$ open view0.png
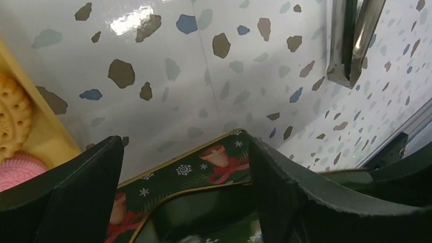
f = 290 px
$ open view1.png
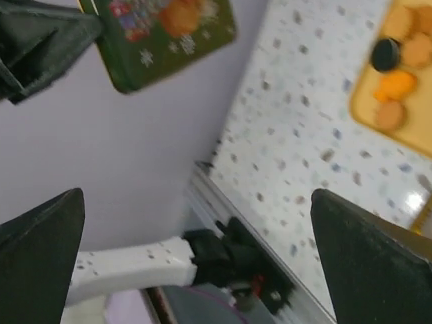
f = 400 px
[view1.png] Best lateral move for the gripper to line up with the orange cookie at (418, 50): right.
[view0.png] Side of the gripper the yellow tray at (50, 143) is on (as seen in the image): left
